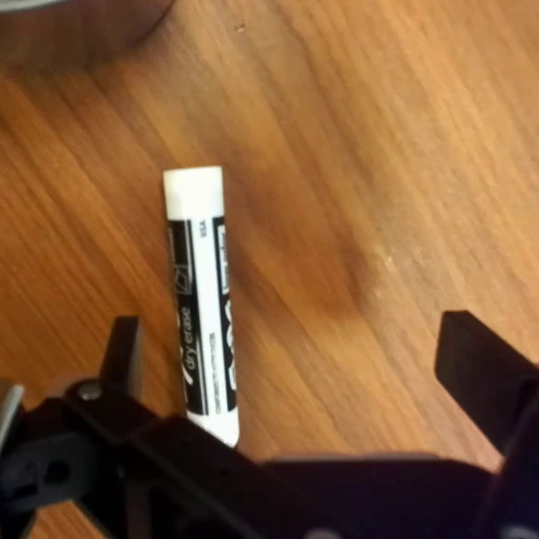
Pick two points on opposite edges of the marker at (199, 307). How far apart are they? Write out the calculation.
Real size: about 1.7 cm
Endpoints: (176, 310), (230, 305)
Apparent size = sqrt((230 - 176)^2 + (310 - 305)^2) = 54 px
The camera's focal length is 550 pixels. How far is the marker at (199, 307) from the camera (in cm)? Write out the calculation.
Depth = focal length * real size / apparent size = 550 * 1.7 / 54 = 17.3 cm
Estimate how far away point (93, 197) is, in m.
0.183
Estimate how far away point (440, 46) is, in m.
0.180
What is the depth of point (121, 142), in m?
0.181
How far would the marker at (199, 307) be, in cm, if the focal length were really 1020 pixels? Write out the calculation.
Depth = focal length * real size / apparent size = 1020 * 1.7 / 54 = 32.1 cm
